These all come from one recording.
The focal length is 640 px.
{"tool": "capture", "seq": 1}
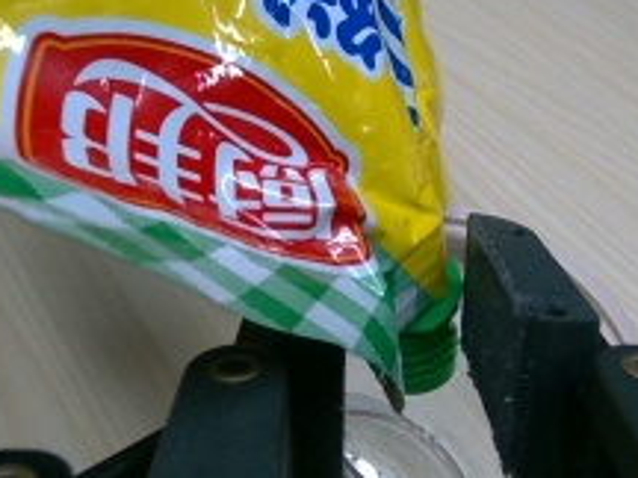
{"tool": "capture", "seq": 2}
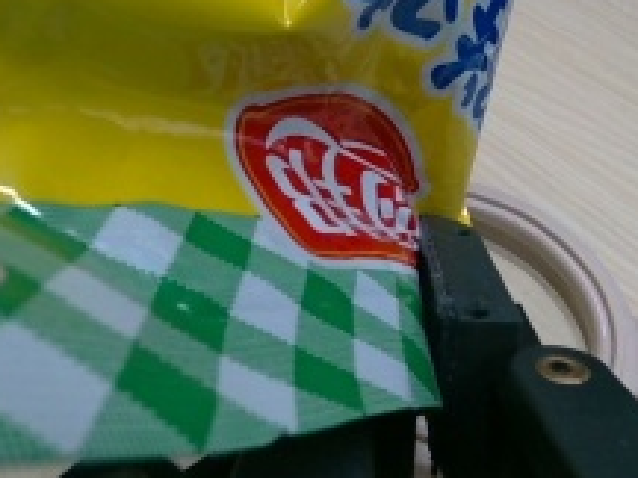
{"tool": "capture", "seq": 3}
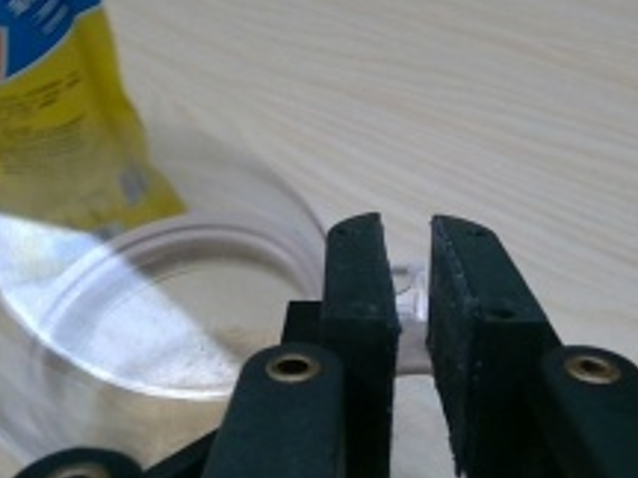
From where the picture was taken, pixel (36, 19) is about 0.217 m away.
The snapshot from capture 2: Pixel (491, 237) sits 0.160 m from the camera.
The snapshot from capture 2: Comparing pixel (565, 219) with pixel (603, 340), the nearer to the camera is pixel (603, 340).
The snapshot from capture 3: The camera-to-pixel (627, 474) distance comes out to 0.054 m.
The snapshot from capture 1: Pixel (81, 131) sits 0.062 m from the camera.
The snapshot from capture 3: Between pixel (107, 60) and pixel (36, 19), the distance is 0.030 m.
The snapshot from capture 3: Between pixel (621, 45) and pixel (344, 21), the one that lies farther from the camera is pixel (344, 21).
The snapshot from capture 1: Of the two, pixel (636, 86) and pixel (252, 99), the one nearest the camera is pixel (252, 99).
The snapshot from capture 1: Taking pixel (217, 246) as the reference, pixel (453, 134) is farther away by 0.252 m.
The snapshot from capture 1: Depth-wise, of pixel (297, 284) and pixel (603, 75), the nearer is pixel (297, 284).
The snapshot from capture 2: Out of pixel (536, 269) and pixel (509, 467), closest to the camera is pixel (509, 467).
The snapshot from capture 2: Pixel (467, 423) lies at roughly 0.073 m from the camera.
